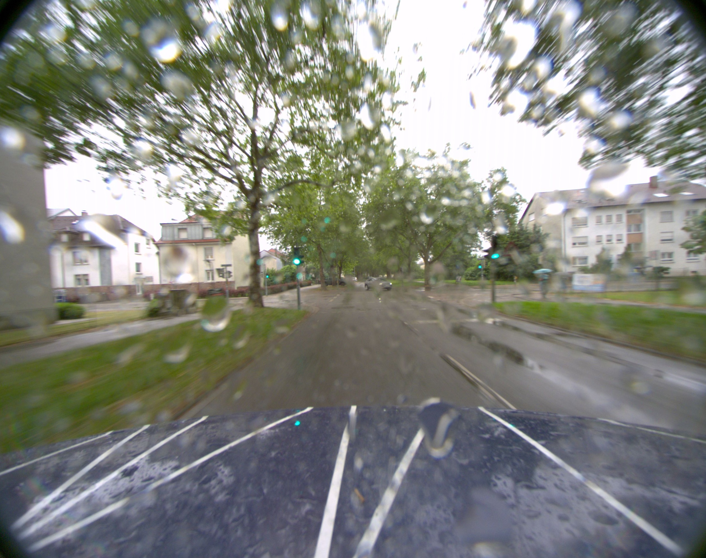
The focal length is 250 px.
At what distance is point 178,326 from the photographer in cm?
953

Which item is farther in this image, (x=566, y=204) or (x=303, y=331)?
(x=566, y=204)

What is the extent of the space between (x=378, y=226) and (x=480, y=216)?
1084 centimetres

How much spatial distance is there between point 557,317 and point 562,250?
36.7m

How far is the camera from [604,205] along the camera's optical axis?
34.0 meters

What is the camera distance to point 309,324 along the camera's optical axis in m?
9.57

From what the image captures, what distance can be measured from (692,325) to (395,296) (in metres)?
15.5

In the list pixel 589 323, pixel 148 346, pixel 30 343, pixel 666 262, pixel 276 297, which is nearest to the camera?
pixel 148 346

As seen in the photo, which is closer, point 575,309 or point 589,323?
point 589,323

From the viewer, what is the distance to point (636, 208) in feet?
112

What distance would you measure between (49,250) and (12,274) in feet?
5.91

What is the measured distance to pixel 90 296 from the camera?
30.4 meters

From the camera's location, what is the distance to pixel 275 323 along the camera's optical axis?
9.10 m

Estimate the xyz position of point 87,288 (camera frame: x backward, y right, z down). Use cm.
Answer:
(-3254, -3501, 83)

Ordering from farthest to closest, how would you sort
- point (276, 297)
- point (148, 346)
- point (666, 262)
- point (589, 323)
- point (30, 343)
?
point (666, 262) → point (276, 297) → point (30, 343) → point (589, 323) → point (148, 346)

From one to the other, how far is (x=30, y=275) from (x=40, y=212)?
307 cm

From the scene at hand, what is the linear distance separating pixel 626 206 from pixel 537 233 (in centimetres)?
1257

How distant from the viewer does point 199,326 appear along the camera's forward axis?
9.07 meters

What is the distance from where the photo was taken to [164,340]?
718 cm

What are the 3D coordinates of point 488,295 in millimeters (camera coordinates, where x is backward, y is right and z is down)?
(-20465, 11093, 1099)

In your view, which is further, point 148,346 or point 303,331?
point 303,331

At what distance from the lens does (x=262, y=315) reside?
10.8 meters

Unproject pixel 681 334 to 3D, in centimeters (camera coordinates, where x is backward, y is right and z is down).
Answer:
(-545, 720, 116)
